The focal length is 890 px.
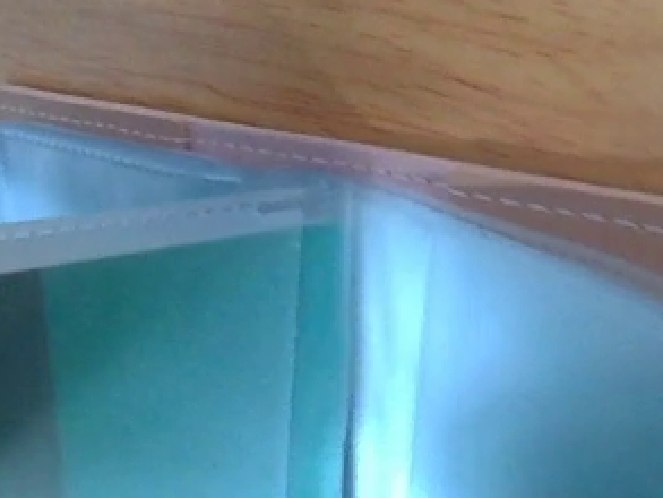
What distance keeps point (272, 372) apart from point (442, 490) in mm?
25

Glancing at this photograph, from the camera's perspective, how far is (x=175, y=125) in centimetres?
12.6

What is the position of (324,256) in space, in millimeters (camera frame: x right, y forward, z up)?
(-1, 107, -1)

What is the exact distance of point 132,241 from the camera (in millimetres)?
91

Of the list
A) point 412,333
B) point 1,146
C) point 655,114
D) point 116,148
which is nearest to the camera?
point 655,114

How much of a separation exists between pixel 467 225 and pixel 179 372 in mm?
35

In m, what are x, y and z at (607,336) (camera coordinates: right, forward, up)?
(0.027, 0.086, -0.009)

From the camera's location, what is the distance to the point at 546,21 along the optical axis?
3.41 inches

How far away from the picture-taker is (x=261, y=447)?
0.108m

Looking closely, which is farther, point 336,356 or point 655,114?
point 336,356

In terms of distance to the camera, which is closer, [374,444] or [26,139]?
[374,444]

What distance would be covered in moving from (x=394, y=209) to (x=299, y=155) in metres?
0.016

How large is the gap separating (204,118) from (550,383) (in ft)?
0.198

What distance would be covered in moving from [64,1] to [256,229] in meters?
0.061

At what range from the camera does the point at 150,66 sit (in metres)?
0.129

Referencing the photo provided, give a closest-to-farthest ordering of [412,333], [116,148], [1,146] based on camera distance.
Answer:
1. [412,333]
2. [116,148]
3. [1,146]

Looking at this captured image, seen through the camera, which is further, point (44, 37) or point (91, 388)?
point (44, 37)

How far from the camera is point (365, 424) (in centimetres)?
11.3

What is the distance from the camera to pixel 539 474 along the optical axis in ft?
0.315

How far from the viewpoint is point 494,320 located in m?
0.095

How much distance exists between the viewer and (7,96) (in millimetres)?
153

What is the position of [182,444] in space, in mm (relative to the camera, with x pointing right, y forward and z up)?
(-17, 100, -22)

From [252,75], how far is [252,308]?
0.032 metres
